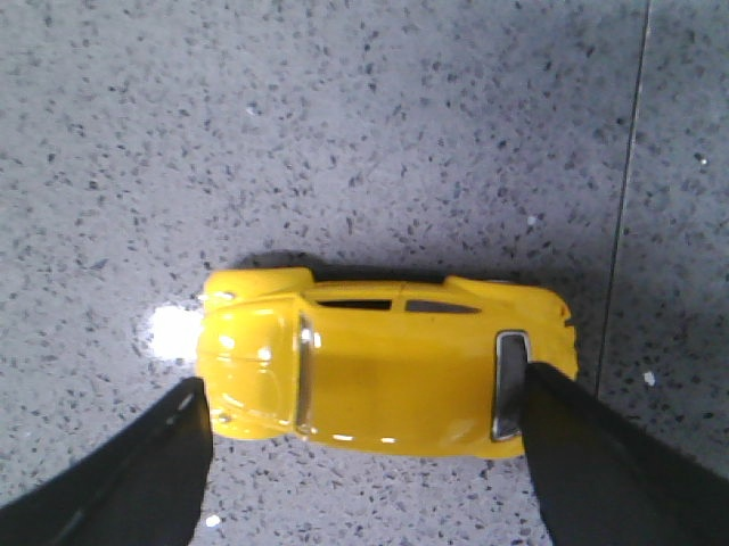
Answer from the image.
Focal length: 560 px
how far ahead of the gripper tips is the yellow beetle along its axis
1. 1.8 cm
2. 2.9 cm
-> 1.
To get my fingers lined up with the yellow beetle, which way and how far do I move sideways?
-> 0.3 cm right
